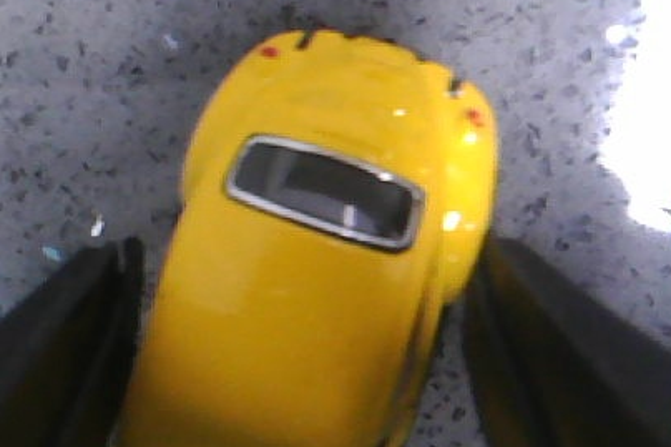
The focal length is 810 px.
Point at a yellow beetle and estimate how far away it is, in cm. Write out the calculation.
Location: (341, 170)
Edges: (163, 272), (431, 350)
Size in pixels = sqrt((431 - 163)^2 + (350 - 272)^2) = 279 px
True size: about 3.9 cm
Depth = focal length * true size / size in pixels = 810 * 3.9 / 279 = 11.3 cm
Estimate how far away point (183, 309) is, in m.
0.106
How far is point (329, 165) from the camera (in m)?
0.108
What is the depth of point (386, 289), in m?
0.104
